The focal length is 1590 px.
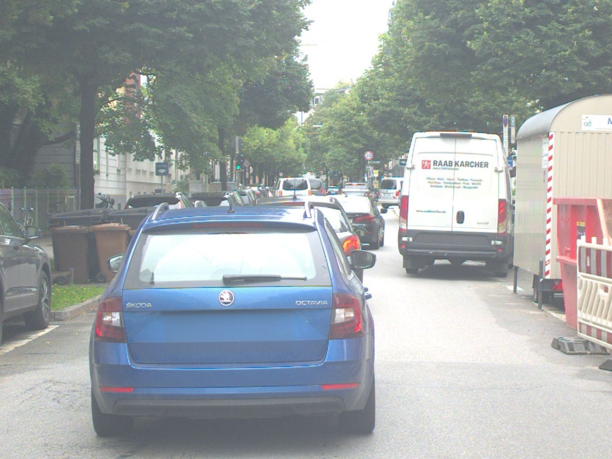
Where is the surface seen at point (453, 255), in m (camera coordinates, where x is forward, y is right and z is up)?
(30.51, 2.84, -0.49)

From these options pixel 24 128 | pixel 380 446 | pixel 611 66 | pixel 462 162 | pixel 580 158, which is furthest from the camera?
pixel 24 128

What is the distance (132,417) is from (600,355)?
24.3ft

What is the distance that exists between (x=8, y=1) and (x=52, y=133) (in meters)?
26.3

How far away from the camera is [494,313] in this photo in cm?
2032

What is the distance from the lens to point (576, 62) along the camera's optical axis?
108ft

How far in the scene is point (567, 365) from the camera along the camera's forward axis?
47.6 ft

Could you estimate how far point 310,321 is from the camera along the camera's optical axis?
8.83m

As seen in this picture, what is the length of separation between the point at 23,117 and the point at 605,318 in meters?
38.5

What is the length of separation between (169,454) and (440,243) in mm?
19761

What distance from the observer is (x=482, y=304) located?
2206 centimetres

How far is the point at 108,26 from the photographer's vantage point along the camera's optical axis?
99.1 ft

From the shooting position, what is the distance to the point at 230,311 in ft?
28.7

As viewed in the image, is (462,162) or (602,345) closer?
(602,345)

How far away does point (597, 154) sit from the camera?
21.0 meters

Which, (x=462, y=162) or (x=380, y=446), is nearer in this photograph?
(x=380, y=446)

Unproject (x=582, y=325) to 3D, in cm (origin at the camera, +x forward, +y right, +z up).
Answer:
(1868, 324, -113)

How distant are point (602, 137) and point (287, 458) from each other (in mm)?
12930

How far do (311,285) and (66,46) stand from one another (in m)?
23.0

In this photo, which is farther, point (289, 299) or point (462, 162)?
point (462, 162)

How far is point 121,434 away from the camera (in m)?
9.46

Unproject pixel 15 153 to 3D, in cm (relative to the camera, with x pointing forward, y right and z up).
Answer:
(5171, -949, 248)

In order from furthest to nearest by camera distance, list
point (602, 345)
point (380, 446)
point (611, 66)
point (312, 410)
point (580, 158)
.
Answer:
point (611, 66), point (580, 158), point (602, 345), point (380, 446), point (312, 410)
